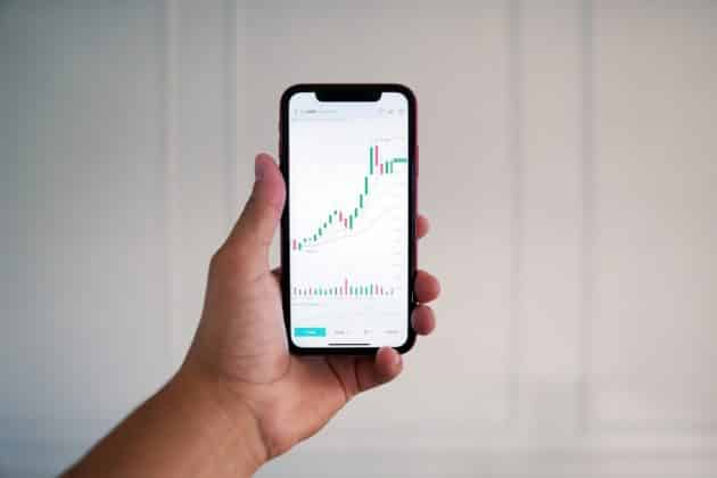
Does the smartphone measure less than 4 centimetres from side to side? nope
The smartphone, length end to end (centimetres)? approx. 15.0 centimetres
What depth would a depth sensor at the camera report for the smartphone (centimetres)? approx. 34.0 centimetres
